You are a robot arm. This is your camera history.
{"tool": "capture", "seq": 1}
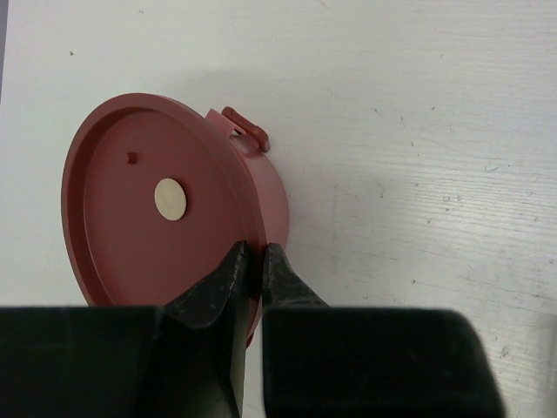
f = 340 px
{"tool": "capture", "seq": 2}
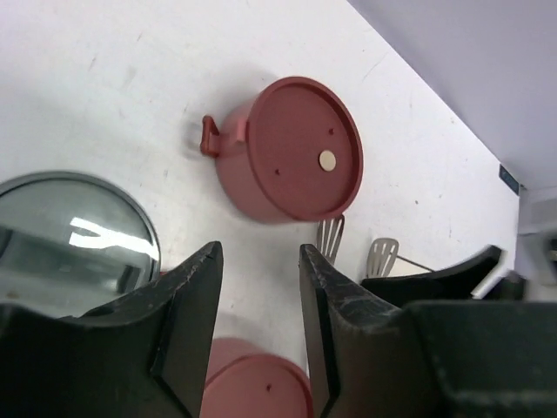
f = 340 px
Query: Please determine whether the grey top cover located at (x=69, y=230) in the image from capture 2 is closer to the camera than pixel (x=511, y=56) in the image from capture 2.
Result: Yes
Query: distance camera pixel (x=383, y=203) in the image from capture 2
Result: Approximately 50.5 centimeters
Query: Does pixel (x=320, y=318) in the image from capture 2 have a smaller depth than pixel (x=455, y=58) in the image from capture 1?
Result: Yes
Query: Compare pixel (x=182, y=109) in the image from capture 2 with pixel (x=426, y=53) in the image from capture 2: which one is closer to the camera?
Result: Pixel (x=182, y=109) in the image from capture 2
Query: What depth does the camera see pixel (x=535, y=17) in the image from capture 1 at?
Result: Approximately 21.0 centimeters
